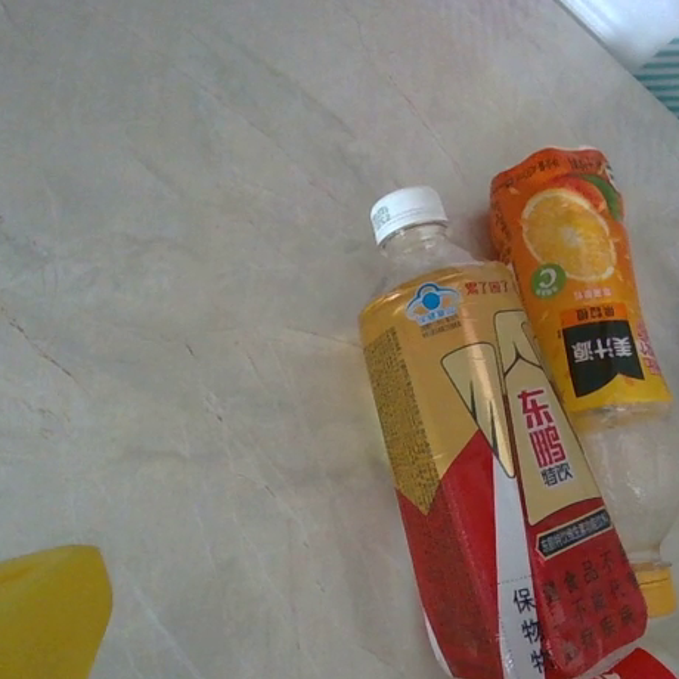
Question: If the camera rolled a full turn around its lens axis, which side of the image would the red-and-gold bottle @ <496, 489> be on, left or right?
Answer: Right

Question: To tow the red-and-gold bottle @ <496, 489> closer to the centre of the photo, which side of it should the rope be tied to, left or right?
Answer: Left

